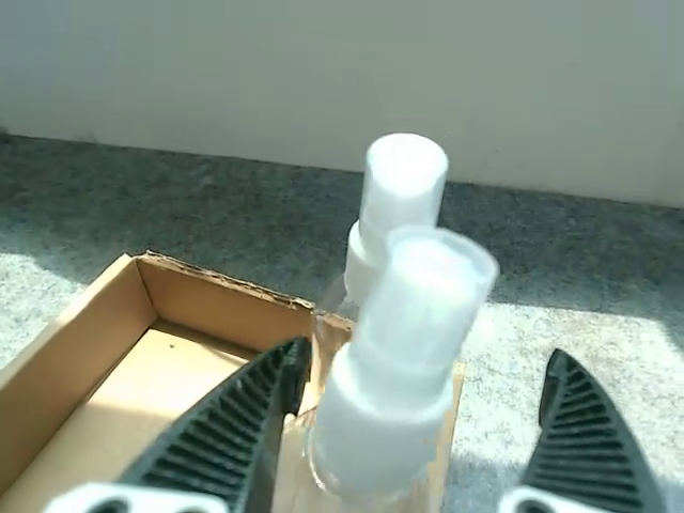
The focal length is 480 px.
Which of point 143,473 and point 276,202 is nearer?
point 143,473

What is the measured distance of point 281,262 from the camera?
0.900ft

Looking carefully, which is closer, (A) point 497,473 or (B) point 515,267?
(A) point 497,473

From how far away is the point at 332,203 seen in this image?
31.6cm

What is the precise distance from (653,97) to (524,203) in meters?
0.097

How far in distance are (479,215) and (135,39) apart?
9.47 inches

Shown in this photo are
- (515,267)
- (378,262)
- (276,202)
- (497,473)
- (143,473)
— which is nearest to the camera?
(143,473)

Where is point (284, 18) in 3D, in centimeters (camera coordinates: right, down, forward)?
(-4.0, -13.6, 27.7)

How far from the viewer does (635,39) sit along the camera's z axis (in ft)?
0.884

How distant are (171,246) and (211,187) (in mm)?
58

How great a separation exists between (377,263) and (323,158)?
244mm

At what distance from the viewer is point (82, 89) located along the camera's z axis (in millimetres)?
317

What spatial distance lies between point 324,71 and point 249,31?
0.159 ft

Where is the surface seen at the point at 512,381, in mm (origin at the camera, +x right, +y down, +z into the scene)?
(75, 59, 230)

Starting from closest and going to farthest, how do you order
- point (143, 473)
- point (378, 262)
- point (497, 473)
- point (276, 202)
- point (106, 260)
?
1. point (143, 473)
2. point (378, 262)
3. point (497, 473)
4. point (106, 260)
5. point (276, 202)

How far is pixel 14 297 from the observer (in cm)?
24.2

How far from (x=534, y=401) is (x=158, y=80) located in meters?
0.288

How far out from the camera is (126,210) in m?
0.296

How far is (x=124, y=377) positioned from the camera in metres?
0.213

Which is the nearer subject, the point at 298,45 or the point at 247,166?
the point at 298,45

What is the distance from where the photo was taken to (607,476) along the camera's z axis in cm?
8.0

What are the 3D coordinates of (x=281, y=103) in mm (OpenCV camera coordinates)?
(-47, -100, 314)

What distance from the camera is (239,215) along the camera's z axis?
0.987ft
